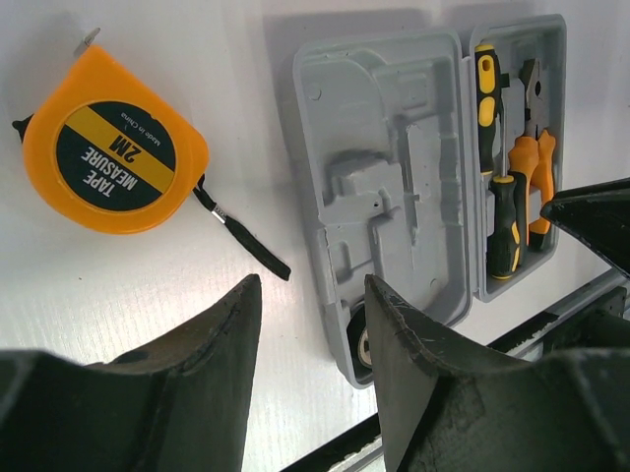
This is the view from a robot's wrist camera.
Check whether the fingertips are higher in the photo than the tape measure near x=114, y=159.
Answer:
Nope.
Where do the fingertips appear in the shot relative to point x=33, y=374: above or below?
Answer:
Above.
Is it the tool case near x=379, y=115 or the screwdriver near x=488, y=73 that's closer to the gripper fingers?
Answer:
The tool case.
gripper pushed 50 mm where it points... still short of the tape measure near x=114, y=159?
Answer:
Nope.
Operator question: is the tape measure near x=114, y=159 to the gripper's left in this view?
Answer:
Yep.
